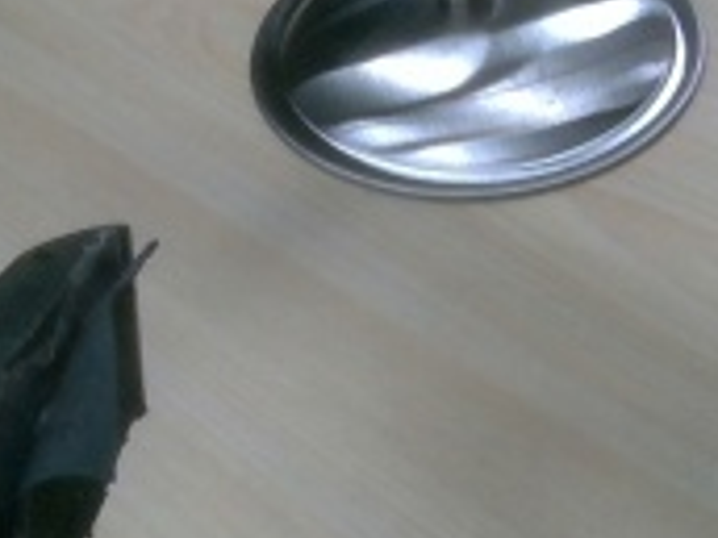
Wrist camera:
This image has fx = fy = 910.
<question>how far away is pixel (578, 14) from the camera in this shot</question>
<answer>About 29.7 cm.</answer>
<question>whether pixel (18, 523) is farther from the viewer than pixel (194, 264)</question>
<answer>Nope.</answer>
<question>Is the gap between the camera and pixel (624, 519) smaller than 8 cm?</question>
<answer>Nope.</answer>
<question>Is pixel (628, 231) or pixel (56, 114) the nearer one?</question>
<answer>Pixel (628, 231).</answer>
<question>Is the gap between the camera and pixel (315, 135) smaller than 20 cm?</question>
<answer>Nope.</answer>
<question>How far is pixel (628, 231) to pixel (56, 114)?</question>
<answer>About 19.1 cm.</answer>
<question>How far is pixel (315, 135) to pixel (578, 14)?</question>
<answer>About 9.8 cm.</answer>
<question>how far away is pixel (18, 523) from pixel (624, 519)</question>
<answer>About 15.4 cm.</answer>
